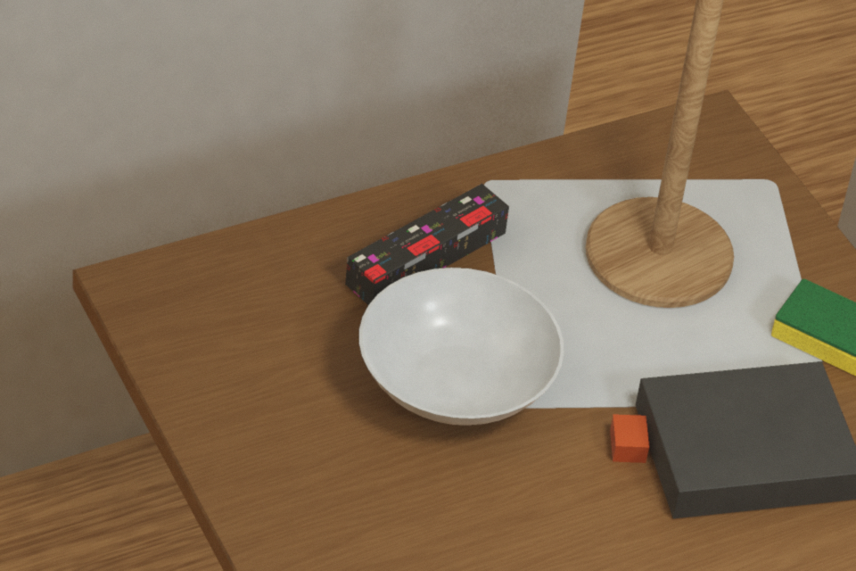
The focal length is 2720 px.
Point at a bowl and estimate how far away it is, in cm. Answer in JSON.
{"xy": [461, 345], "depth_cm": 254.7}
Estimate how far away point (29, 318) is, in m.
3.067
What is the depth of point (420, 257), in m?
2.580
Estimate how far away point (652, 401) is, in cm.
247.0
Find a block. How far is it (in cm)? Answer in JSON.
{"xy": [629, 438], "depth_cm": 246.0}
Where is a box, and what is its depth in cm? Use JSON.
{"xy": [748, 439], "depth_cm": 244.8}
